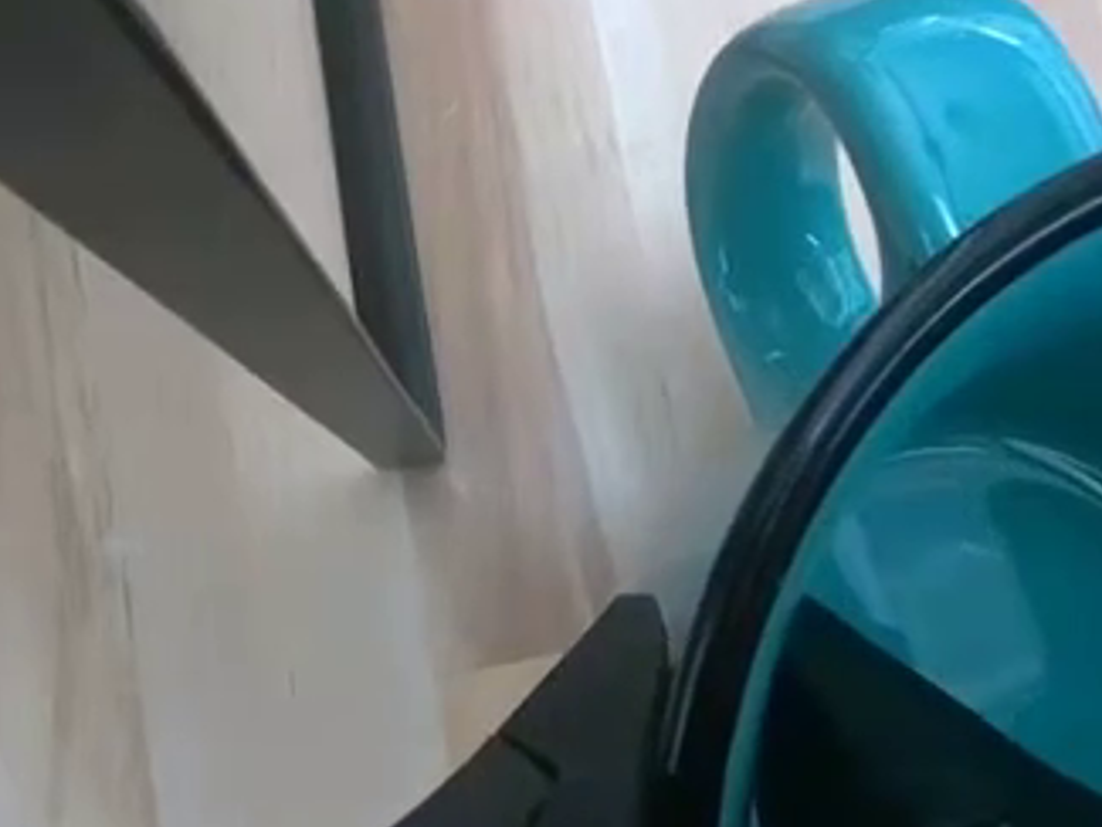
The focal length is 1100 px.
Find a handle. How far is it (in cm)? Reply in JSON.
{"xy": [913, 69], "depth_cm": 11.1}
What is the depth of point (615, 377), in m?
0.176
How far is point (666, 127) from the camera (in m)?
0.183
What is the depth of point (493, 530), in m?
0.171
